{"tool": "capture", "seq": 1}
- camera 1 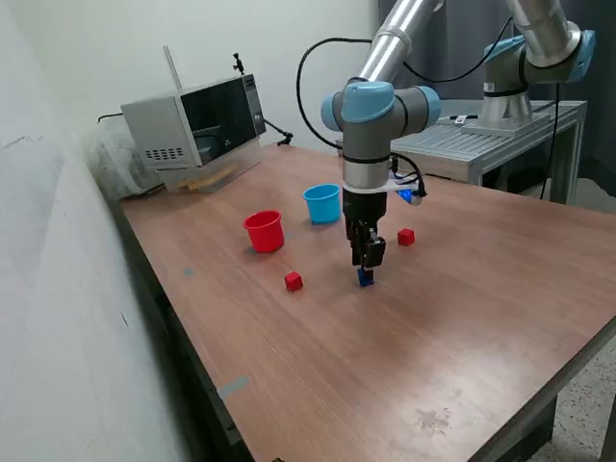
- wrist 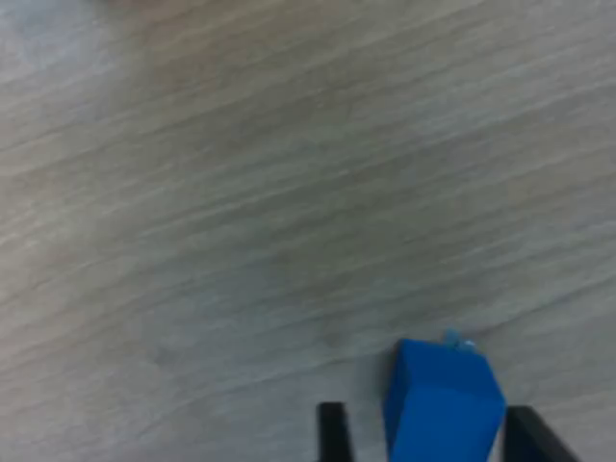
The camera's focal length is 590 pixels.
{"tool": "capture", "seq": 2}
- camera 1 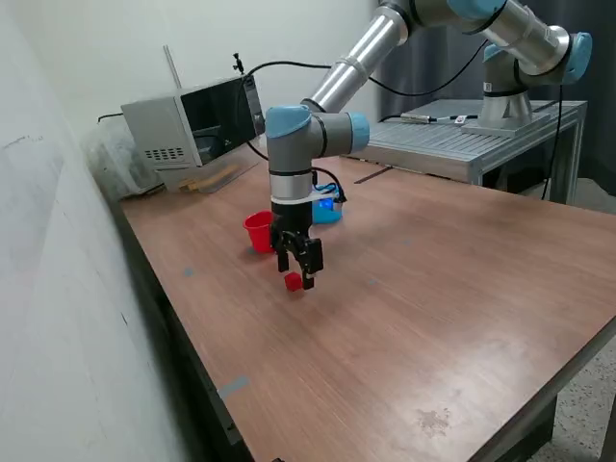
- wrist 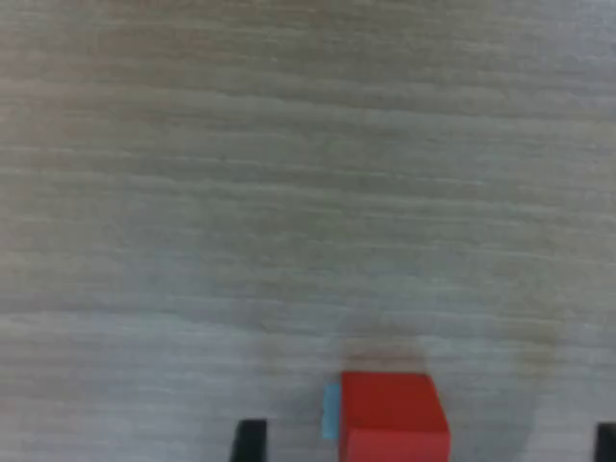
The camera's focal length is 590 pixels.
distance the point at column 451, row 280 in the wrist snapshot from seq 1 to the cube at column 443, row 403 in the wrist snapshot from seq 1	4 centimeters.
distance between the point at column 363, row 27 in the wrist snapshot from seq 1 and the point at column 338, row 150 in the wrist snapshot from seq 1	3 centimeters.
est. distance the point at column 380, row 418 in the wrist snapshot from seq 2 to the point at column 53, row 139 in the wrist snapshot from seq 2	10 centimeters.
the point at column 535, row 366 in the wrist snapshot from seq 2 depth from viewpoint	16 centimeters.
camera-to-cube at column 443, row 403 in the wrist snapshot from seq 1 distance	15 centimeters.
